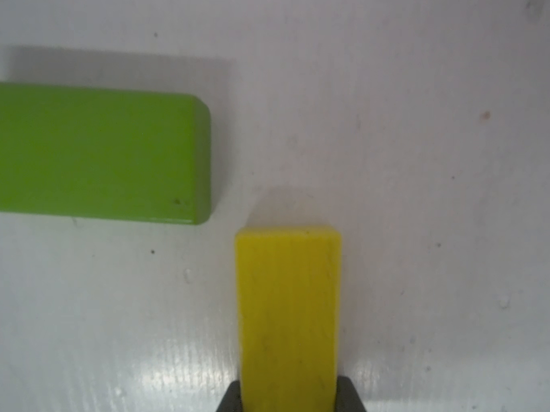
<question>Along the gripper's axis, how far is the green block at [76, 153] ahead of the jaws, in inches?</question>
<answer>0.2 inches.</answer>
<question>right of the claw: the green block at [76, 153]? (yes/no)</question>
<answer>No.</answer>
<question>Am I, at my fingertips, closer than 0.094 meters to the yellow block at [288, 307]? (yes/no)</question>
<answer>Yes.</answer>
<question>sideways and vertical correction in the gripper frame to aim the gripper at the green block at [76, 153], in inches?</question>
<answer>Left: 2.0 inches, up: 3.0 inches.</answer>
